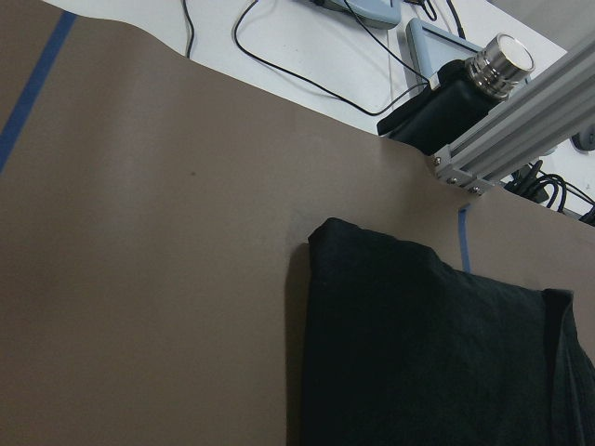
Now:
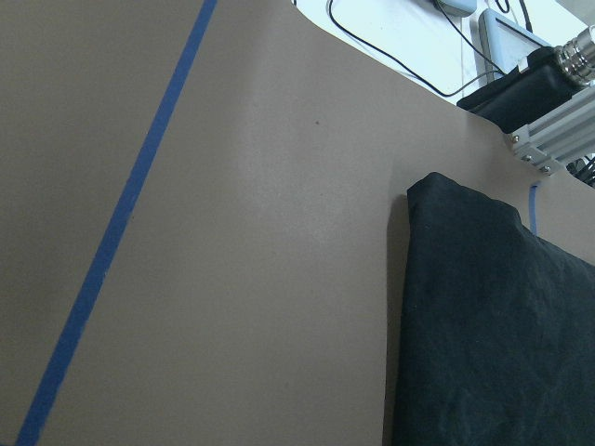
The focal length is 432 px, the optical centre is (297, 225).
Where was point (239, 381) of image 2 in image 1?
[203, 399]
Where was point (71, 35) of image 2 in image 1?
[25, 62]
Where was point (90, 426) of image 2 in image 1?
out of view
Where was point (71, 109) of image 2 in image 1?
[25, 135]
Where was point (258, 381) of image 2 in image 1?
[223, 398]
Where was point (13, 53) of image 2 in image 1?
out of view
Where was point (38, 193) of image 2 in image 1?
out of view
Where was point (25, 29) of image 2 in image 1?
out of view
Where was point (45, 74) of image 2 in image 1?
out of view
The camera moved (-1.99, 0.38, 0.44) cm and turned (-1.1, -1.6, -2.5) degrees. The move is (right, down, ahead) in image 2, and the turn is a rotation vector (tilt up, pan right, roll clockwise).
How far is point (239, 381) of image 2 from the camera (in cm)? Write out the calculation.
In image 1: (203, 399)
Lens distortion: small
With the camera's turn undone = (203, 399) rotated by (1.1, 1.6, 2.5) degrees = (209, 385)
Shift in x = 209 - 239 = -30 px
Pixels from centre = 209 - 297 = -88 px
Depth = (focal length * move right - pixels from centre * move ahead) / shift = (432 * (-1.99) - (-88) * 0.44) / (-30) = (-859.68 - (-38.72)) / (-30) = -820.96 / (-30) = 27.4 cm
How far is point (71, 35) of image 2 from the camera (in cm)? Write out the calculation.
In image 1: (25, 62)
Lens distortion: small
With the camera's turn undone = (25, 62) rotated by (1.1, 1.6, 2.5) degrees = (47, 44)
Shift in x = 47 - 71 = -24 px
Pixels from centre = 47 - 297 = -250 px
Depth = (focal length * move right - pixels from centre * move ahead) / shift = (432 * (-1.99) - (-250) * 0.44) / (-24) = (-859.68 - (-110)) / (-24) = -749.68 / (-24) = 31.2 cm
